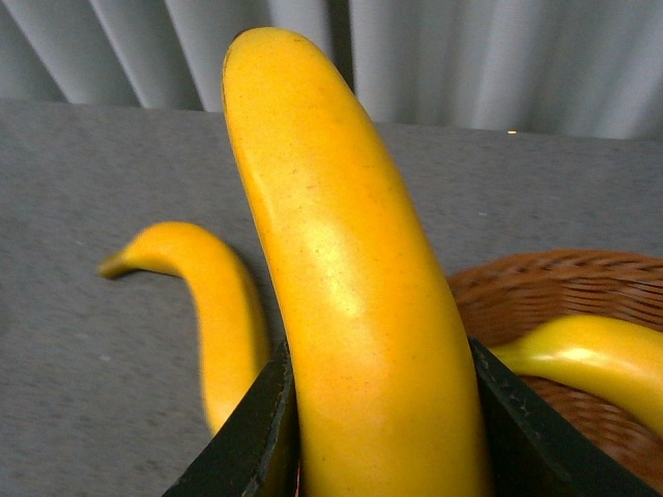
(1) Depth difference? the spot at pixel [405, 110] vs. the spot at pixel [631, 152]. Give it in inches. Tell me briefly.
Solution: The spot at pixel [405, 110] is farther by 2.7 in.
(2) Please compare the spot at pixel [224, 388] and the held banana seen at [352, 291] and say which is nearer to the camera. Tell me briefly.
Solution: The held banana seen at [352, 291], by the look of it.
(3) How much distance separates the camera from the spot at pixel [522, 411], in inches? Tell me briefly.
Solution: About 2.8 in.
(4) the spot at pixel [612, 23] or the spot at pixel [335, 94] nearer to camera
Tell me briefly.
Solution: The spot at pixel [335, 94] is closer.
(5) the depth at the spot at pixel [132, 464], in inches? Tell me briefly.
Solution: The spot at pixel [132, 464] sits about 8.8 in away.
